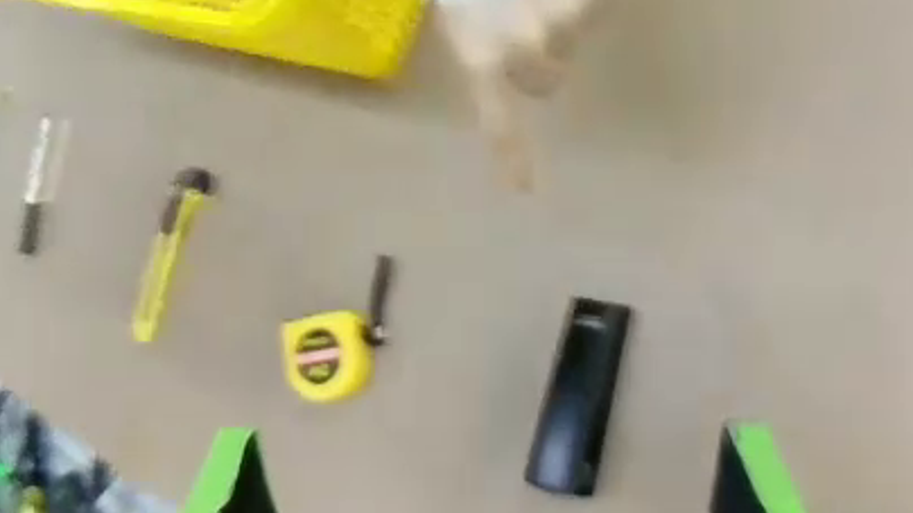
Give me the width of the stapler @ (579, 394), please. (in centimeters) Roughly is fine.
Close to 4 centimeters.
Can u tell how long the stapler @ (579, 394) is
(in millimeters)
It's about 115 millimeters long.
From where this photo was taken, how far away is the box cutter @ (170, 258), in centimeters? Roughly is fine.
63 centimeters, roughly.
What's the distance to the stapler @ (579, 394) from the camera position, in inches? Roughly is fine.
I'd estimate 18 inches.
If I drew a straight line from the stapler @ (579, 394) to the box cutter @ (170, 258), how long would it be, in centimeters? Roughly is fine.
That's roughly 36 centimeters.
